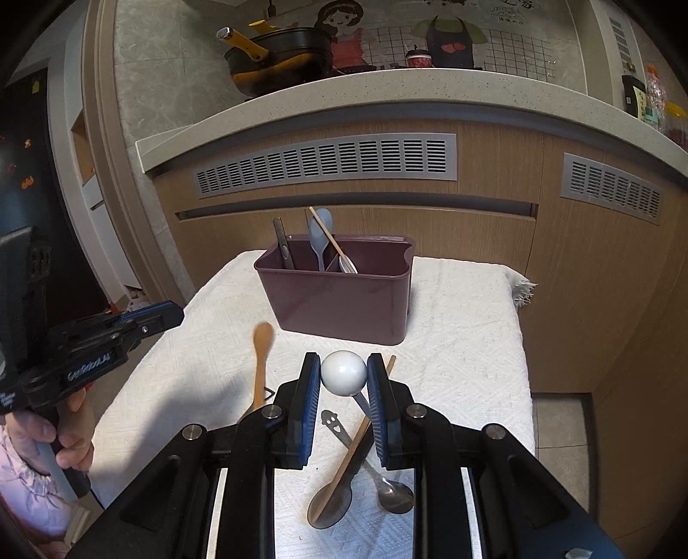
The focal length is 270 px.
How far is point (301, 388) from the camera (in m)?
0.09
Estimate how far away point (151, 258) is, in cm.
63.8
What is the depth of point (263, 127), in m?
0.42
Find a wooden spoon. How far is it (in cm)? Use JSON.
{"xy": [262, 359], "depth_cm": 33.0}
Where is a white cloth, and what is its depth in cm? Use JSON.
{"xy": [464, 344], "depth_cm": 30.2}
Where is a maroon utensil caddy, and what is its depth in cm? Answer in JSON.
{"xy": [340, 297], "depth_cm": 29.6}
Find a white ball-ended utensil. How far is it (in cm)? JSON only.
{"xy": [344, 372], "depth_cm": 11.0}
